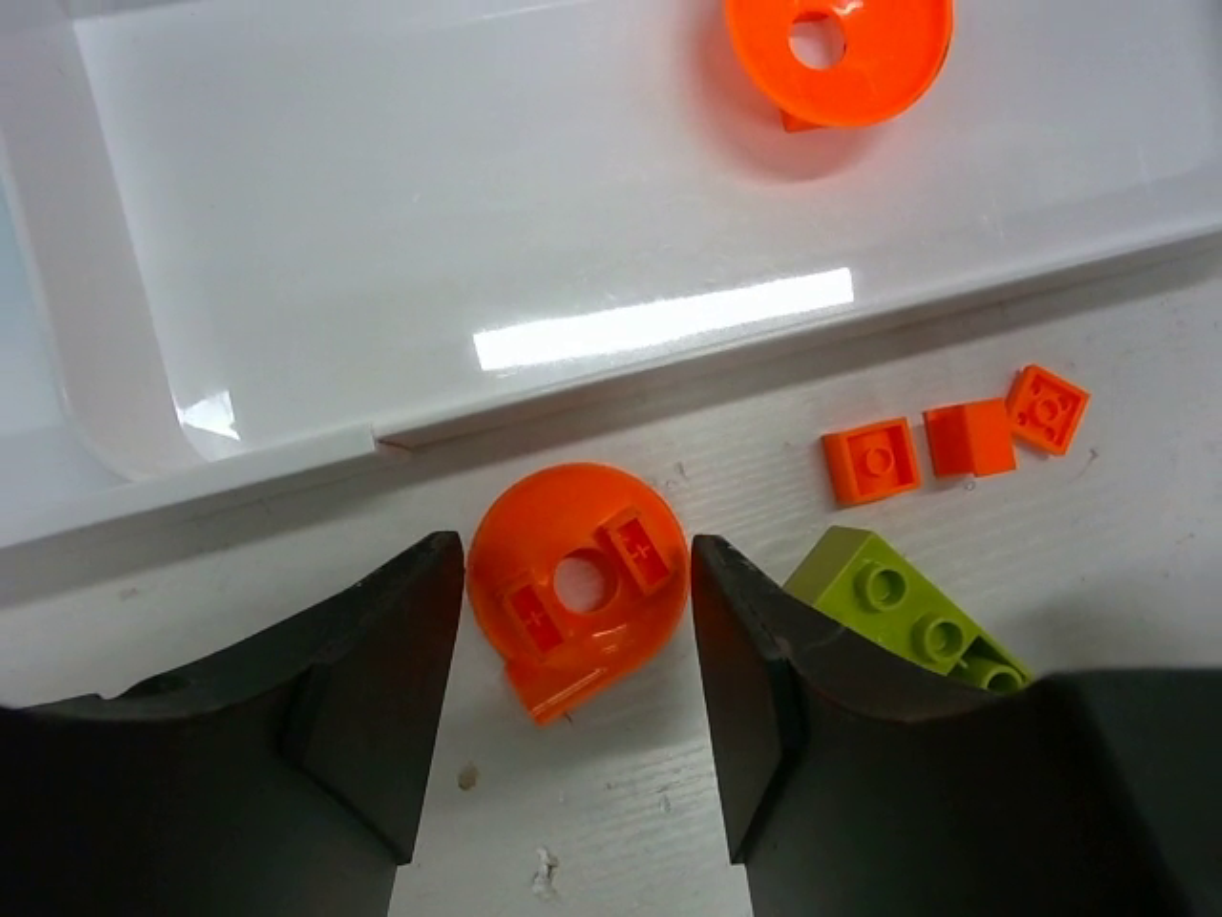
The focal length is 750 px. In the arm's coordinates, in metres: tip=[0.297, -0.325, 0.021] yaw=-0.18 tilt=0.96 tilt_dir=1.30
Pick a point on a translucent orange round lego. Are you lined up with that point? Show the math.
Translucent orange round lego: at (573, 602)
Going straight down, the gripper lands at: (585, 550)
Error right in the image ≈ -0.002 m
Error up in the image ≈ -0.012 m
Image right, in the arm's axes = (cos(yaw), sin(yaw)) = (cos(-0.18), sin(-0.18)) = (0.984, -0.179)
Image up, in the arm's axes = (-sin(yaw), cos(yaw)) = (0.179, 0.984)
Move = error right × image right + error up × image up = -0.002 × (0.984, -0.179) + (-0.012) × (0.179, 0.984) = (-0.004, -0.011) m
New position = tip + move = (0.297, -0.325) + (-0.004, -0.011) = (0.293, -0.336) m
Length of the move = √((-0.004)² + (-0.011)²) = 0.012 m
Lined up (within 0.02 m)? 0.012 < 0.02, so yes
